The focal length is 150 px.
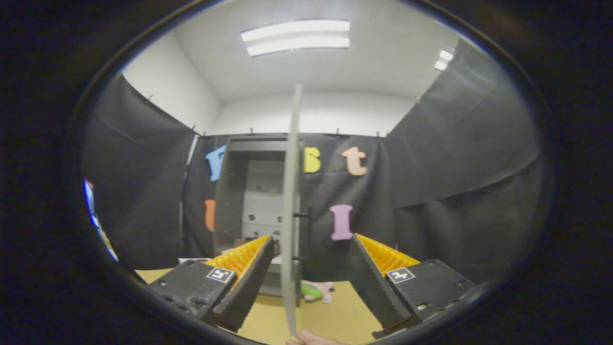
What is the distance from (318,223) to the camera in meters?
0.996

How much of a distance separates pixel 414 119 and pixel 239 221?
1.314 metres

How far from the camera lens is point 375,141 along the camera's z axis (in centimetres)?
115.9

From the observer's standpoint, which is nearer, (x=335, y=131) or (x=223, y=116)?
(x=335, y=131)

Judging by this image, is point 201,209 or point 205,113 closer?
point 201,209

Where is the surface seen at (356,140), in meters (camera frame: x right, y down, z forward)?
(0.364, -0.310, 1.186)

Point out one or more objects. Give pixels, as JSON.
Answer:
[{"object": "black cloth wall", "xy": [455, 182]}]

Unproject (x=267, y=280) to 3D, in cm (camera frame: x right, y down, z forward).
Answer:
(-23.2, 65.8, 60.9)

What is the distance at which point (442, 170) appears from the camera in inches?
22.75

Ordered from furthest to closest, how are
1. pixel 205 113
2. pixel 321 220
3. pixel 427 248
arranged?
pixel 205 113 → pixel 321 220 → pixel 427 248

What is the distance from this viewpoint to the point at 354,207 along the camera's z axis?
100.7 cm

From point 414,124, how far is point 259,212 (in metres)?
1.156

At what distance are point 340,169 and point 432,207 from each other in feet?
2.324

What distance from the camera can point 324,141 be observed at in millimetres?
1200

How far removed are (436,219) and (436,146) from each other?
0.451m

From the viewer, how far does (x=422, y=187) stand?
72.1 cm

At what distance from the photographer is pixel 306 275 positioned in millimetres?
873

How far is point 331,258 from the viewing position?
91.0 cm
